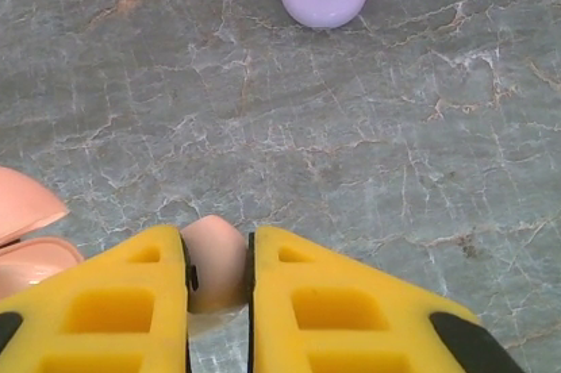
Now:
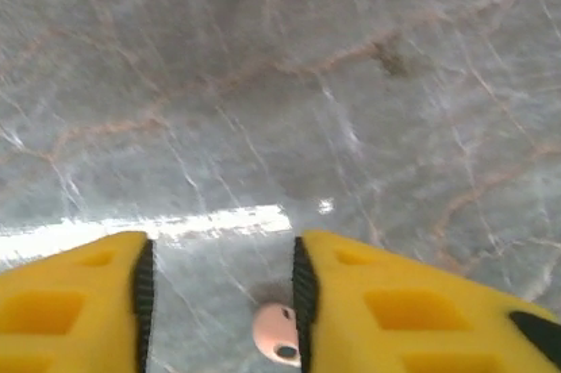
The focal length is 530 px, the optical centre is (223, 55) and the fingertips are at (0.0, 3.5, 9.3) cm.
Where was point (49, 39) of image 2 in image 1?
[295, 202]
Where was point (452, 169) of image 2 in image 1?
[504, 322]
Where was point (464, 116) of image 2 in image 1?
[511, 290]
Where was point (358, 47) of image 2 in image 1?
[450, 237]
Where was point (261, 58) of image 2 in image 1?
[398, 232]
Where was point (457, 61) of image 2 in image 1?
[507, 257]
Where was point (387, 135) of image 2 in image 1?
[465, 291]
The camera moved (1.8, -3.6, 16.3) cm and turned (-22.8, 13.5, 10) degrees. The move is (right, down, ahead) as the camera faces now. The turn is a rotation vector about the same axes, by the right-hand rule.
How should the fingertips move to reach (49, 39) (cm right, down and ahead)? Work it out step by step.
In image 1: (295, 202)
Lens distortion: small
With the camera's turn undone = (295, 202) rotated by (22.8, -13.5, -10) degrees = (174, -16)
Shift in x = 174 - 49 = 125 px
Pixels from centre = 174 - 223 = -49 px
Depth = (focal length × move right - pixels from centre × move ahead) / shift = (530 × 1.8 - (-49) × 16.3) / 125 = (954 - (-798.7)) / 125 = 1752.7 / 125 = 14.0 cm
Right of the camera = (x - centre x) × depth / focal length = (49 - 223) × 14.0 / 530 = -4.6 cm
Down from the camera = (y - centre y) × depth / focal length = (39 - 55) × 14.0 / 530 = -0.4 cm
Offset = (right, down, depth) - fingertips = (-4.6, -0.4, 14.0) - (0.0, 3.5, 9.3) = (-4.6, -3.9, 4.7) cm
Between the fingers? no
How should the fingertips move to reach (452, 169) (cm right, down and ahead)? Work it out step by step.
In image 1: (504, 322)
Lens distortion: small
With the camera's turn undone = (504, 322) rotated by (22.8, -13.5, -10) degrees = (359, 47)
Shift in y = 47 - 169 = -122 px
Pixels from centre = 47 - 55 = -8 px
Depth = (focal length × move down - pixels from centre × move ahead) / shift = (530 × (-3.6) - (-8) × 16.3) / (-122) = (-1908 - (-130.4)) / (-122) = -1777.6 / (-122) = 14.6 cm
Right of the camera = (x - centre x) × depth / focal length = (452 - 223) × 14.6 / 530 = 6.3 cm
Down from the camera = (y - centre y) × depth / focal length = (169 - 55) × 14.6 / 530 = 3.1 cm
Offset = (right, down, depth) - fingertips = (6.3, 3.1, 14.6) - (0.0, 3.5, 9.3) = (6.3, -0.4, 5.3) cm
Between the fingers? no
